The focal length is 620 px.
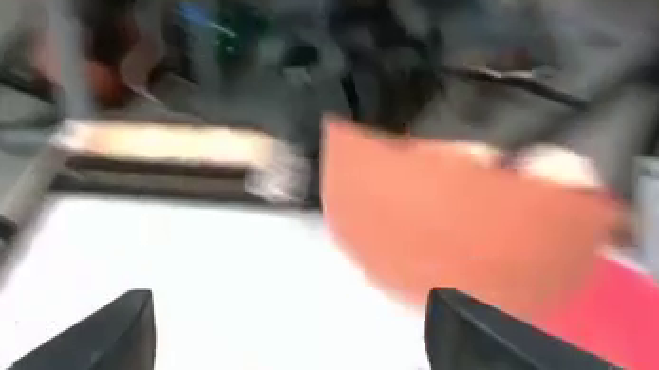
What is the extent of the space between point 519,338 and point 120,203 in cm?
81.2

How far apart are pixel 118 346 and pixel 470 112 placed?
2.911 m

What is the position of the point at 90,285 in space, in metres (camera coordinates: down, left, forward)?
(0.119, 0.284, 0.694)

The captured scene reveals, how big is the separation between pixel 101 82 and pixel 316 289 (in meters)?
2.273

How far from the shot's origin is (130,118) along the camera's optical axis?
2.683 meters

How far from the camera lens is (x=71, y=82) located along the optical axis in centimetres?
244.4

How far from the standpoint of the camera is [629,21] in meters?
3.882

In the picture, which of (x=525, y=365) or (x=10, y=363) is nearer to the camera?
(x=525, y=365)

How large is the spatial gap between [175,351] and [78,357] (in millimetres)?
585

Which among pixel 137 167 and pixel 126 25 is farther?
pixel 126 25

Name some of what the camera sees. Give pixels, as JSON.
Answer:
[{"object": "orange bowl", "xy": [454, 222]}]

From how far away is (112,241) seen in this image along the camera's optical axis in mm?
765

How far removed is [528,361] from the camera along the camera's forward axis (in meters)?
0.079

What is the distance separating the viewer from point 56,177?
84.9cm

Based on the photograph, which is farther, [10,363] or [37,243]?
[37,243]

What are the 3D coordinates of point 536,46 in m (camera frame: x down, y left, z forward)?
(-0.679, -0.999, 3.251)

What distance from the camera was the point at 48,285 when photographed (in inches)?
27.07

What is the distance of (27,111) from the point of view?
2.885m
